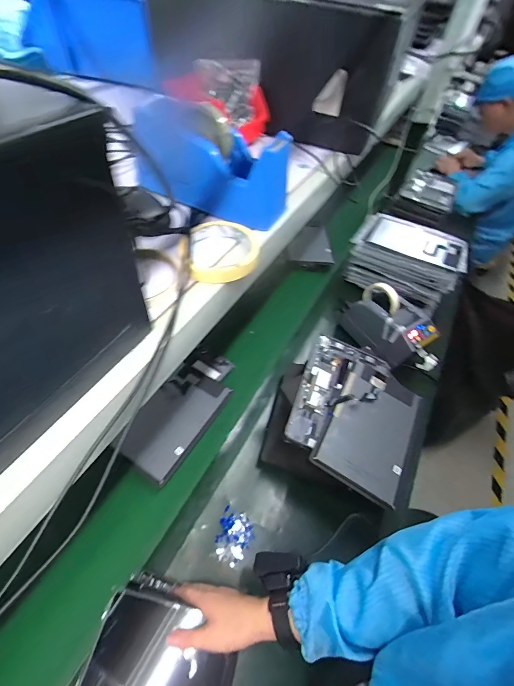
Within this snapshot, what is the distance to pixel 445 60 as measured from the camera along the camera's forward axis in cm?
110.2

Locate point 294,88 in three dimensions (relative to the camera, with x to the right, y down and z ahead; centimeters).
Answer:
(6.1, -41.0, 53.1)

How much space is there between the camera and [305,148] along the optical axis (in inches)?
22.04

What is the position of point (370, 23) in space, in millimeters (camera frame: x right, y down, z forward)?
(154, -435, 447)

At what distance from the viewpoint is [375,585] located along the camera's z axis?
368mm

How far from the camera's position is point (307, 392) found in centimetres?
63.2

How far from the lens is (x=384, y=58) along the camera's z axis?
19.43 inches

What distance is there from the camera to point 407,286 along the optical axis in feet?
3.100

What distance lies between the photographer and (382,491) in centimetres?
55.7

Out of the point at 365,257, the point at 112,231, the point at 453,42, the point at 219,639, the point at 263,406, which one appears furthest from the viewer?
the point at 453,42

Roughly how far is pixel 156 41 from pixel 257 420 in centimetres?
73.6

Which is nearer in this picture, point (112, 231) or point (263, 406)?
point (112, 231)

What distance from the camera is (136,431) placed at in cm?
67.6

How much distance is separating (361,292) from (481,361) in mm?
604

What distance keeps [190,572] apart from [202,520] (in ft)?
0.289

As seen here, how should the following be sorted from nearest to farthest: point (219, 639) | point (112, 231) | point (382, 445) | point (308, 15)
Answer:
point (112, 231)
point (219, 639)
point (308, 15)
point (382, 445)

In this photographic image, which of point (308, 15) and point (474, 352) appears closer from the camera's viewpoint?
point (308, 15)

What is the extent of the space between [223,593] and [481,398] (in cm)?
127.0

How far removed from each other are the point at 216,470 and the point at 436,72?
147.2 centimetres

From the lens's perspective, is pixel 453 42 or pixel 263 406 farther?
pixel 453 42

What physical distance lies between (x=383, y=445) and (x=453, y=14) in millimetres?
1453

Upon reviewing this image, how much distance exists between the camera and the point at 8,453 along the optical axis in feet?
0.715

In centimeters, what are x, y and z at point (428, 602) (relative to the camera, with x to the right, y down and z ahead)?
(17.6, 26.6, 33.7)
